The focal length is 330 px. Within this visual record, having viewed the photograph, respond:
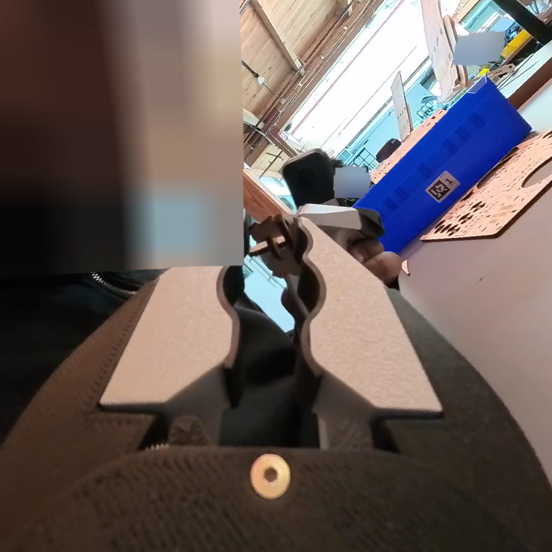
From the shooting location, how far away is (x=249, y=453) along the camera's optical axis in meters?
0.06

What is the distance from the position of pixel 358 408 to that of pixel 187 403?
0.111 feet

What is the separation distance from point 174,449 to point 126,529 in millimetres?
11

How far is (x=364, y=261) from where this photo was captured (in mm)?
247

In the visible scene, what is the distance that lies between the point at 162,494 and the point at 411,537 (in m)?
0.04

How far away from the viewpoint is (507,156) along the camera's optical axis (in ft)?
1.46

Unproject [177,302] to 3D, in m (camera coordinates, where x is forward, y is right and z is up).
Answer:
(0.088, -0.027, -0.007)

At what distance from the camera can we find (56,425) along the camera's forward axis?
2.44 inches

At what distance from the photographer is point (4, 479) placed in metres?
0.06

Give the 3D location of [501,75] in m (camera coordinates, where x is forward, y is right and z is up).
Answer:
(1.143, 0.815, 0.728)

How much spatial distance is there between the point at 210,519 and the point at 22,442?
1.48 inches

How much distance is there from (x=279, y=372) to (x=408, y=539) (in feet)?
0.80

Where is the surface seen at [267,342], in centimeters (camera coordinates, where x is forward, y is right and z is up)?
(30.0, -0.9, -5.9)

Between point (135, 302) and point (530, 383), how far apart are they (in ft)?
0.55

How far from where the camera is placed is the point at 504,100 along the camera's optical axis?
0.44m

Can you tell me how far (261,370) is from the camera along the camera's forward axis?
27.8 cm

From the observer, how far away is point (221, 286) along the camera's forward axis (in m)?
0.10

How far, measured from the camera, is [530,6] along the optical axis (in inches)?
115.66
